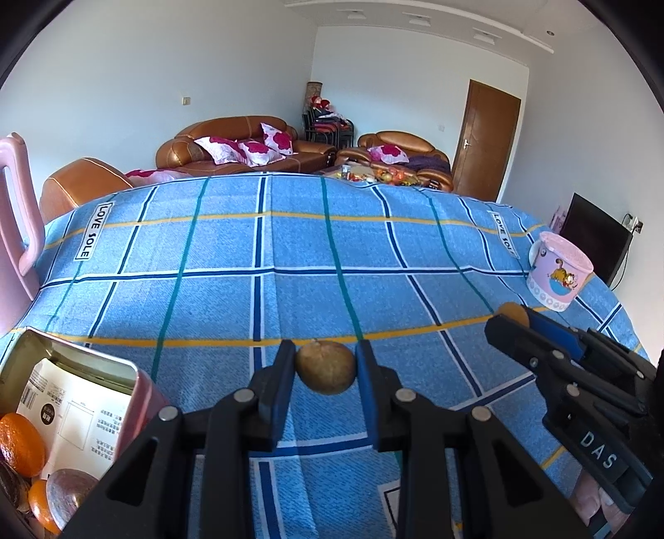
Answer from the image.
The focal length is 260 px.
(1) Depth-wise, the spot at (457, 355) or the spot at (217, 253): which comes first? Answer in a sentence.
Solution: Comparing the spot at (457, 355) with the spot at (217, 253), the nearer to the camera is the spot at (457, 355).
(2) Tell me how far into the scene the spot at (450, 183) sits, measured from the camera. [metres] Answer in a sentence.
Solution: The camera sees the spot at (450, 183) at a depth of 2.78 m.
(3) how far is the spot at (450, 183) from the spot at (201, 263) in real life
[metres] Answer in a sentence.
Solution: The distance from the spot at (201, 263) to the spot at (450, 183) is 3.34 m.
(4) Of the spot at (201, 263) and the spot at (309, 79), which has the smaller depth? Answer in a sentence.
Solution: Out of the spot at (201, 263) and the spot at (309, 79), closest to the camera is the spot at (201, 263).
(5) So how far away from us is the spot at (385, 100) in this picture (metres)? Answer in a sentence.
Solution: In this image, the depth of the spot at (385, 100) is roughly 3.11 m.
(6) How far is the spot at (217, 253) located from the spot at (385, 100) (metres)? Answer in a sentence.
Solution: Going straight from the spot at (217, 253) to the spot at (385, 100) covers 4.16 m.
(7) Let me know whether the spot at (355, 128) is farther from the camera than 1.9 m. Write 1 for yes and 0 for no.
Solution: 1
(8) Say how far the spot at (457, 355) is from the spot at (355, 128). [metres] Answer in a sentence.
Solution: From the spot at (457, 355) to the spot at (355, 128) it is 4.18 m.
